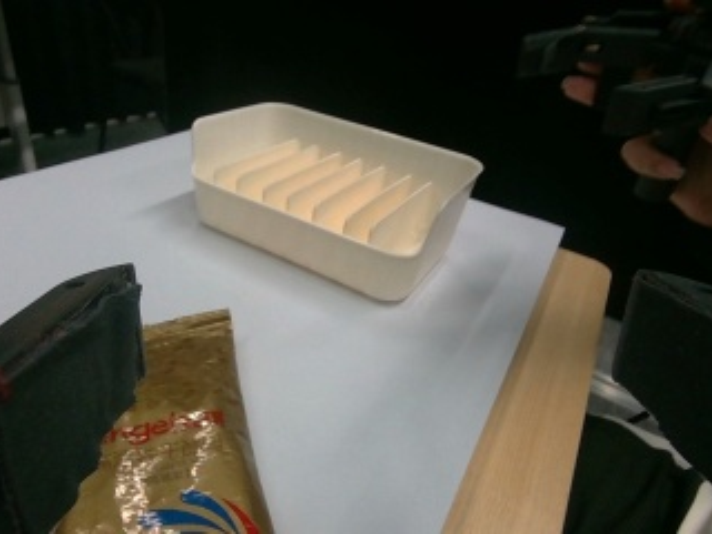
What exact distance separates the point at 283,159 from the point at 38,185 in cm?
25.2

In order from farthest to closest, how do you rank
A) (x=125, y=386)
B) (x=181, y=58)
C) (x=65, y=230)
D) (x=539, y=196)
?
(x=181, y=58)
(x=539, y=196)
(x=65, y=230)
(x=125, y=386)

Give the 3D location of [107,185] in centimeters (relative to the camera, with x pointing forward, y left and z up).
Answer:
(48.8, 25.8, 8.4)

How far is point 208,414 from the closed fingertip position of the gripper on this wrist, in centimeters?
16.3

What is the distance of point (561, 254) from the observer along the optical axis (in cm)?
54.8

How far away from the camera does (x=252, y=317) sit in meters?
0.35

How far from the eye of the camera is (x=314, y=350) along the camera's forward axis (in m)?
0.33

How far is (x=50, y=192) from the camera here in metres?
0.46

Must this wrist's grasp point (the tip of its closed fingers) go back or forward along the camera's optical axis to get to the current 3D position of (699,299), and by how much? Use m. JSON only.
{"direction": "back", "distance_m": 0.037}

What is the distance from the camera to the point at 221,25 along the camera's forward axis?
4.291ft

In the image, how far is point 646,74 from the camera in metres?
0.31

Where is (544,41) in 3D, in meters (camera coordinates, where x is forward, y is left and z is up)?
(0.305, -0.117, 0.141)

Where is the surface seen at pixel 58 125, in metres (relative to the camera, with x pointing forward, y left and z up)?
(2.236, 1.424, 0.677)

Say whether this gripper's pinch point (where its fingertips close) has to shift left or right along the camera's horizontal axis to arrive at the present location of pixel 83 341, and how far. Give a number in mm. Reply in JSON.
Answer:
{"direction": "left", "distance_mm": 41}

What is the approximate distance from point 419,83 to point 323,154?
0.60m

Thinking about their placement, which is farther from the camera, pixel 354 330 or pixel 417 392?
pixel 354 330

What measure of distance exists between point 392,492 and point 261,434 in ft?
0.25

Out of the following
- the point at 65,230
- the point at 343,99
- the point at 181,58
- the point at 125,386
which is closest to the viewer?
the point at 125,386

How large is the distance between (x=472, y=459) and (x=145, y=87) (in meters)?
1.77

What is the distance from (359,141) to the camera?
47.5 centimetres

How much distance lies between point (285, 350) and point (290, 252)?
0.10m

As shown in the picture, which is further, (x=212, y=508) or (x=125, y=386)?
(x=212, y=508)

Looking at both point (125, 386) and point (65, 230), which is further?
point (65, 230)

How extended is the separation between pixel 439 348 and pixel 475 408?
0.06 metres

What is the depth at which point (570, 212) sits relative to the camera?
0.88 metres

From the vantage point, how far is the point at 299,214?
39.2 centimetres

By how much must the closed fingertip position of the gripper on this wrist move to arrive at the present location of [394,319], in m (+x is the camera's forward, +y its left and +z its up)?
(0.257, -0.025, -0.032)
